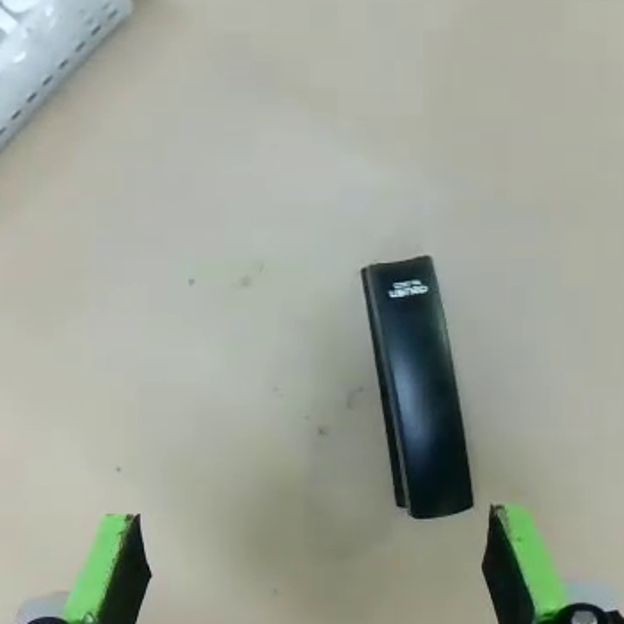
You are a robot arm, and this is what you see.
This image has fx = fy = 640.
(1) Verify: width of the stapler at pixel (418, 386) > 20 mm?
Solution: yes
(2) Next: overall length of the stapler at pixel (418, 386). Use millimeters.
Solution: 111 mm
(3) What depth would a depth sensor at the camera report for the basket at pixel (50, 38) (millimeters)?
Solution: 273 mm
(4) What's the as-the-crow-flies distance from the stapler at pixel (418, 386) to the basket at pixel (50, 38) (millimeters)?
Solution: 234 mm
